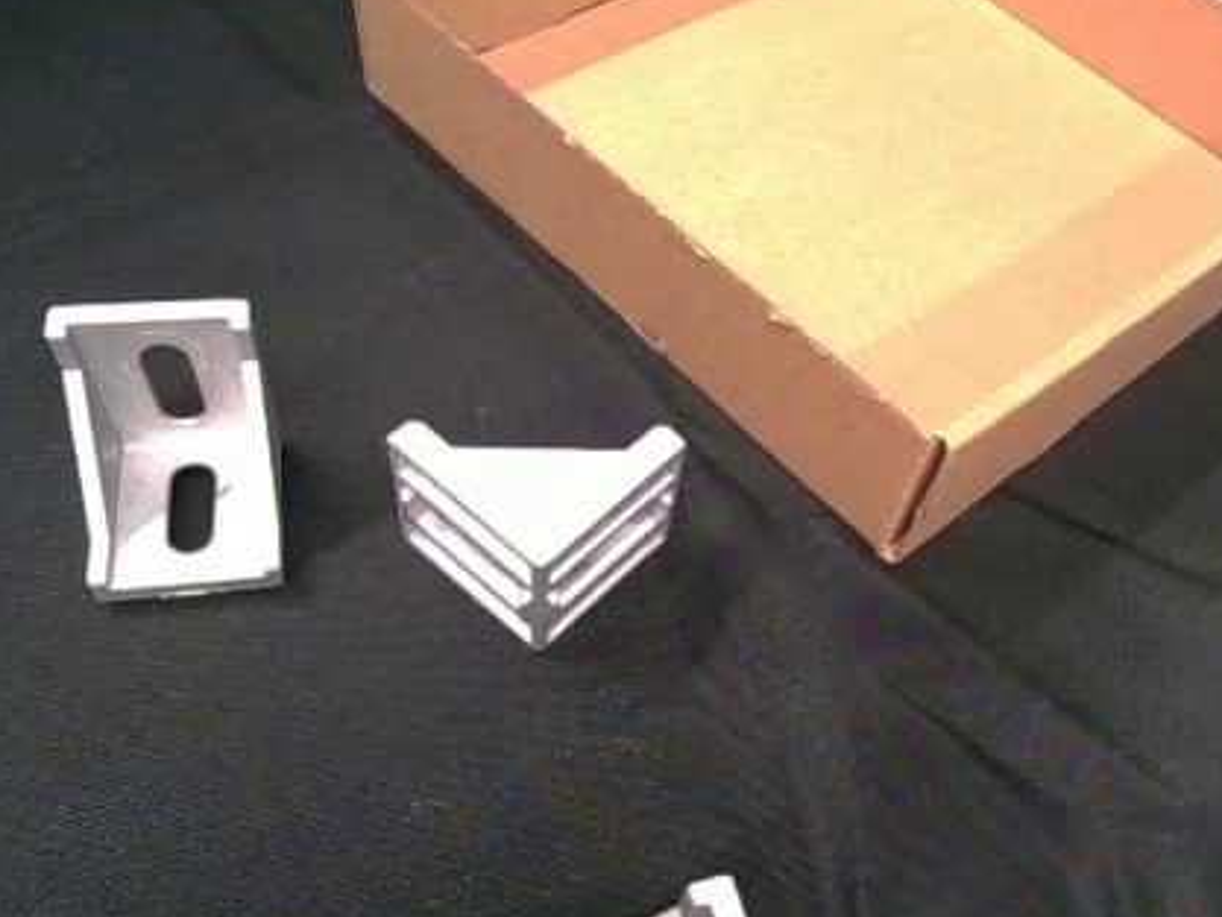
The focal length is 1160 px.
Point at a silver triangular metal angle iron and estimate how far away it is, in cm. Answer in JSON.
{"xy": [537, 528], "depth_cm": 20.5}
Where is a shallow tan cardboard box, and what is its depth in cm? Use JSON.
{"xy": [898, 145], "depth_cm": 33.1}
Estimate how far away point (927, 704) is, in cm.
23.6
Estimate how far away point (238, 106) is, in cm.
30.3
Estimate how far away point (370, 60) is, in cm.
30.4
